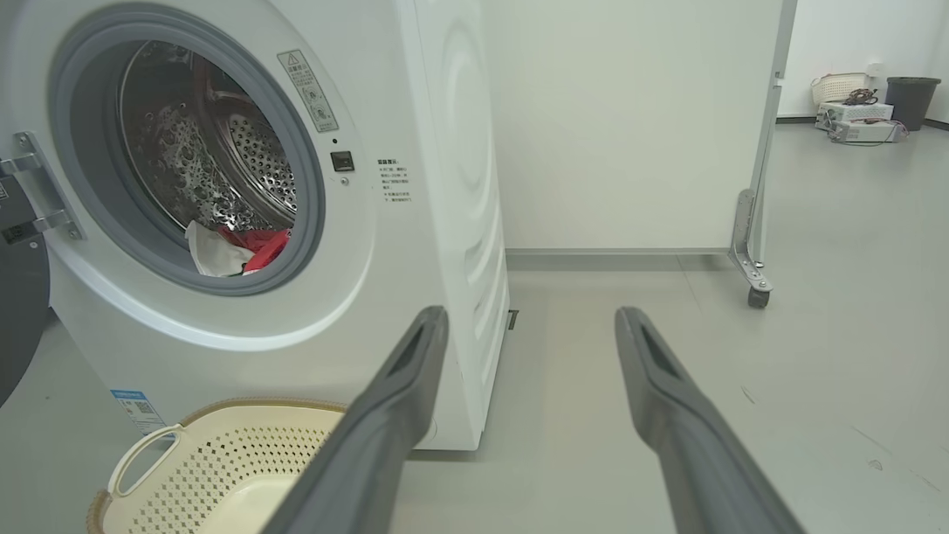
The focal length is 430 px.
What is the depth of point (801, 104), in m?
2.54
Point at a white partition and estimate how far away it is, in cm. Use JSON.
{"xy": [638, 105], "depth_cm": 92.4}
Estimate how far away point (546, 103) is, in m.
0.94
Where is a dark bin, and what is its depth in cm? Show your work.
Pixel: (911, 101)
Edges: (908, 130), (914, 77)
Apparent span = √((914 - 908)² + (130 - 77)²) = 53 px
Real span ≈ 27.3 cm
Depth = focal length · real span / apparent span = 430 · 27.3 / 53 = 221.5 cm
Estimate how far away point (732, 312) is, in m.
1.00
